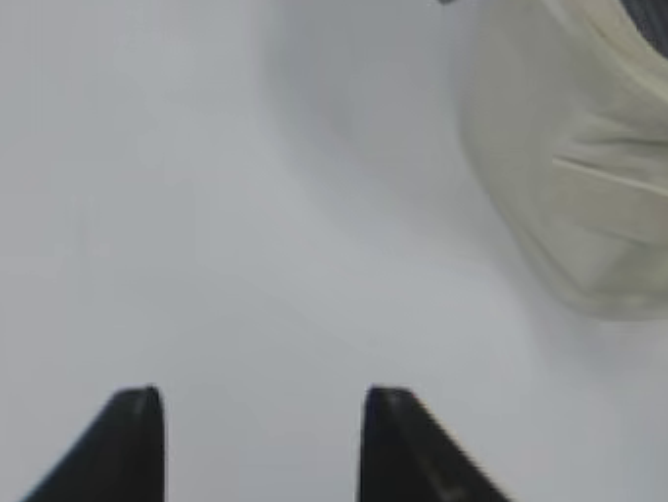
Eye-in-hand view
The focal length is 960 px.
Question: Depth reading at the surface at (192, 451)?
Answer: 396 mm

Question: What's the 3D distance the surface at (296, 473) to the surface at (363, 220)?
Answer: 135 mm

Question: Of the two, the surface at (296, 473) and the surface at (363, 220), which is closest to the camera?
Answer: the surface at (296, 473)

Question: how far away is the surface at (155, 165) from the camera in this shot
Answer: 488 mm

